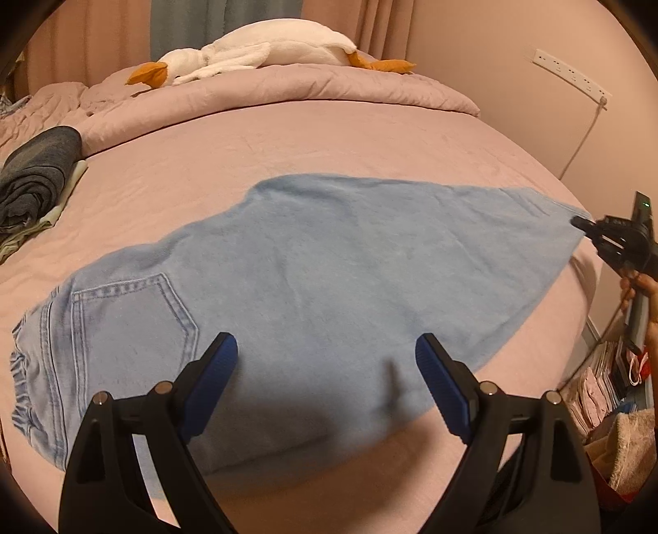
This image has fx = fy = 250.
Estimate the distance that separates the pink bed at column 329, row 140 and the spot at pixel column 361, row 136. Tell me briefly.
Just about 6.1 centimetres.
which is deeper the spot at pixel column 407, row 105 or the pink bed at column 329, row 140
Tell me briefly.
The spot at pixel column 407, row 105, by depth.
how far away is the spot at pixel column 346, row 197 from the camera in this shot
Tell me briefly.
22.9 centimetres from the camera.
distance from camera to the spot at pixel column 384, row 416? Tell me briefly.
12.4 centimetres.
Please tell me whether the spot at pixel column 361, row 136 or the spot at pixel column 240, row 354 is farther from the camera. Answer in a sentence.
The spot at pixel column 361, row 136 is the more distant one.
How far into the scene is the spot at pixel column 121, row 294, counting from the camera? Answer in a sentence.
Its depth is about 14.1 centimetres.
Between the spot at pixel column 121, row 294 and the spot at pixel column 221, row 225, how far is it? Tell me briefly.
Roughly 10.1 centimetres.
